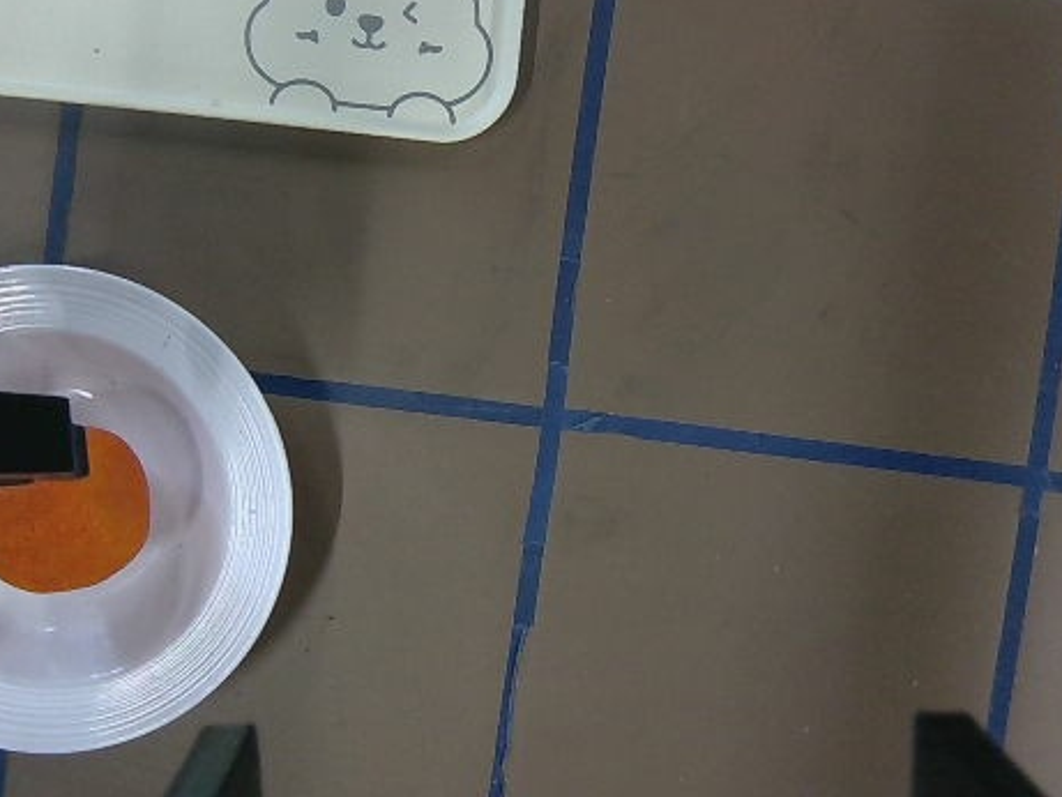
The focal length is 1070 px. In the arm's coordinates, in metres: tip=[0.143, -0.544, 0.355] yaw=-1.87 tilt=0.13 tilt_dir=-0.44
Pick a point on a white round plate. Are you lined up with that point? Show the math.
White round plate: at (17, 669)
Going straight down, the gripper lands at: (516, 493)
Error right in the image: about -0.233 m
Error up in the image: about -0.074 m
Image right, in the arm's axes = (cos(yaw), sin(yaw)) = (cos(-1.87), sin(-1.87)) = (-0.295, -0.956)
Image up, in the arm's axes = (-sin(yaw), cos(yaw)) = (0.956, -0.295)
Move = error right * image right + error up * image up = -0.233 * (-0.295, -0.956) + (-0.074) * (0.956, -0.295) = (-0.002, 0.245) m
Target = tip + move = (0.143, -0.544) + (-0.002, 0.245) = (0.141, -0.299) m
Length of the move = sqrt((-0.002)^2 + 0.245^2) = 0.245 m
Lined up (within 0.02 m)? 0.245 >= 0.02, so no
